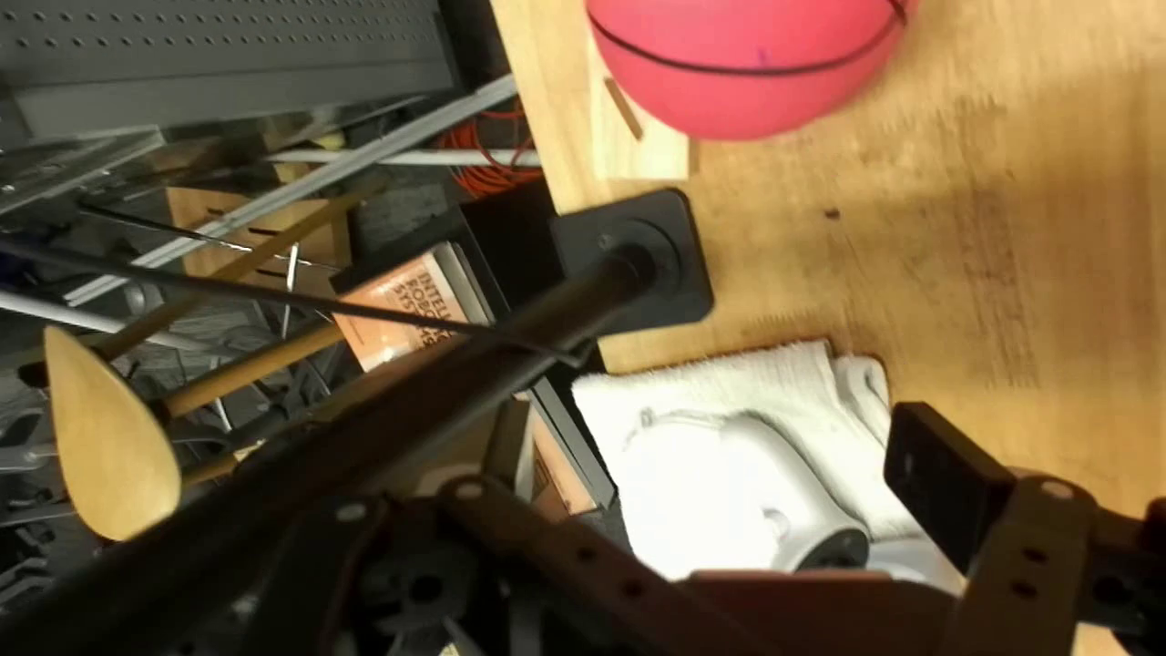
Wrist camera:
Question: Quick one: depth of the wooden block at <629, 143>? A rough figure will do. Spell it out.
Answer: Fourteen inches

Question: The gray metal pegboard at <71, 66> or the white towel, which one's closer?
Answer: The white towel

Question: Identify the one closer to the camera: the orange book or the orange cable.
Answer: The orange book

